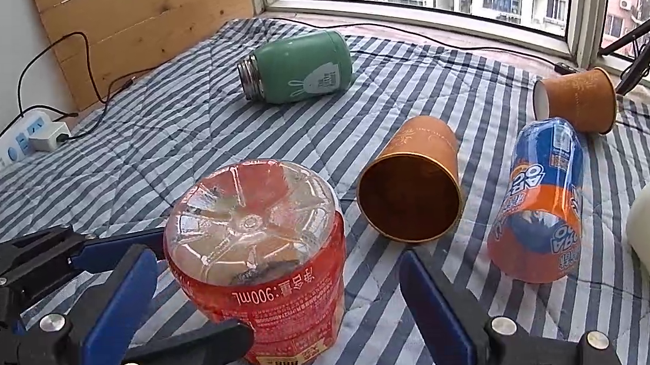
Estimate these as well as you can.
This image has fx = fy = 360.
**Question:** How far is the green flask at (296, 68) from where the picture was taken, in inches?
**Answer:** about 15.6 in

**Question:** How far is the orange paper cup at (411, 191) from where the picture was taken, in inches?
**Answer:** about 10.0 in

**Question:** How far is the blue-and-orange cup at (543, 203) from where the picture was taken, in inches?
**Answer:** about 6.8 in

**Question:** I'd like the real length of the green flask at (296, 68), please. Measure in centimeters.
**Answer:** about 13.0 cm

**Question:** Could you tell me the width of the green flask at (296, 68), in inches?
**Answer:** about 3.0 in

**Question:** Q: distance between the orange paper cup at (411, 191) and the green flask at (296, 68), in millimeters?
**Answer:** about 202 mm

